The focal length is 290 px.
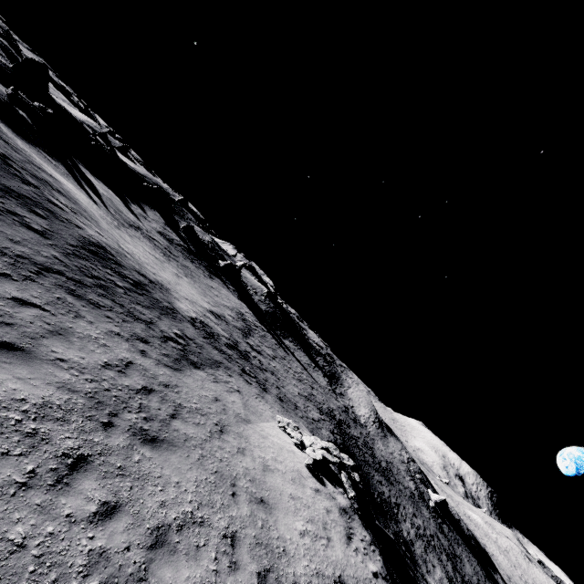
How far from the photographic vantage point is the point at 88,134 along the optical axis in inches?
1774

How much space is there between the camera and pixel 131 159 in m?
70.8

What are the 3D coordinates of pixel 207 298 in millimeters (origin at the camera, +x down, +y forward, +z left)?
(791, 33750, 9756)

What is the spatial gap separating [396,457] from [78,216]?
62595 mm

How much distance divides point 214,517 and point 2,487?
460 centimetres

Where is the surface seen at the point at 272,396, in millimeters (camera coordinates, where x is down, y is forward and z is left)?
(8000, 22359, 1502)

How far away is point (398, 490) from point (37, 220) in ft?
167

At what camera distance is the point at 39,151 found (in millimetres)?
23516

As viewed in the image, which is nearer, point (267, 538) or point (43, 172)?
point (267, 538)

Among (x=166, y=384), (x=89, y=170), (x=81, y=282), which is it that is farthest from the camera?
(x=89, y=170)

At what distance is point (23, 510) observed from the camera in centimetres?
435

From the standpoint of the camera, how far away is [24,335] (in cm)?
701

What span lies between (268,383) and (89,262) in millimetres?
16885

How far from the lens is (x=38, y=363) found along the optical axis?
6.72 meters

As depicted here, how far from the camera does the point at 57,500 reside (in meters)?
4.82

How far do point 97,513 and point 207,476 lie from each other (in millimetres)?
3492

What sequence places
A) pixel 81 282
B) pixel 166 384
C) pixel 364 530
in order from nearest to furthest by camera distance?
pixel 166 384 < pixel 81 282 < pixel 364 530

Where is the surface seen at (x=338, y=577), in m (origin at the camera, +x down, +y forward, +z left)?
(8.56, 8.77, -1.41)

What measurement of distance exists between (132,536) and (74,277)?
29.6ft

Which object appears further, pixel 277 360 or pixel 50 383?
pixel 277 360

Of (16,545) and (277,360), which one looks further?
(277,360)

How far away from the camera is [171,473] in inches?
288

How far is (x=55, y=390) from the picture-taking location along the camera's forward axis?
653cm
